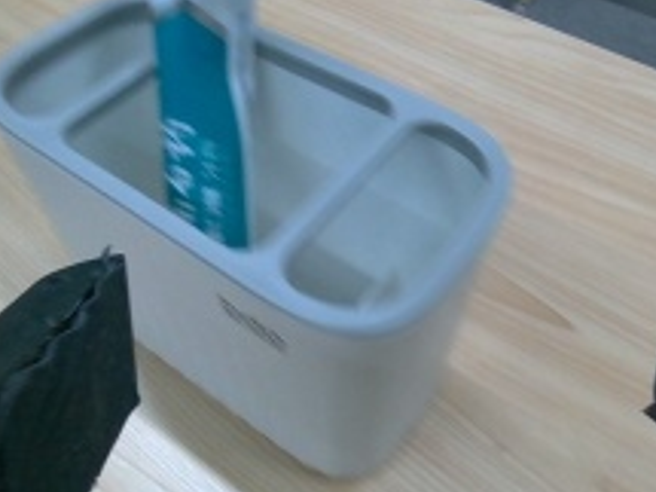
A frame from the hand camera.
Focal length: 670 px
- Say the depth of the spot at (511, 472). (Unit: m) No need to be exact. Answer in a sentence.
- From the viewpoint of this photo, the spot at (511, 472) is 0.24m away.
- Say the depth of the spot at (212, 267). (Unit: m) No need to be exact. Answer in a sentence.
- From the viewpoint of this photo, the spot at (212, 267) is 0.16m away.
- Say the depth of the spot at (218, 297). (Unit: m) No need to be exact. Answer in a sentence.
- From the viewpoint of this photo, the spot at (218, 297) is 0.17m away.
- Say the depth of the spot at (422, 145). (Unit: m) No need to be exact. Answer in a sentence.
- From the viewpoint of this photo, the spot at (422, 145) is 0.19m away.
